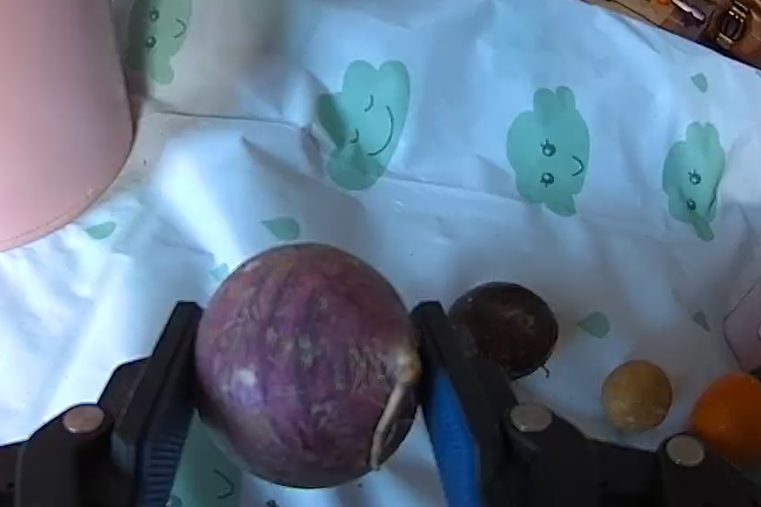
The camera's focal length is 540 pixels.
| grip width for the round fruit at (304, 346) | 41 mm. |
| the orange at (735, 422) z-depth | 125 mm. |
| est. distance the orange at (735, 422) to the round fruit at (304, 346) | 159 mm. |
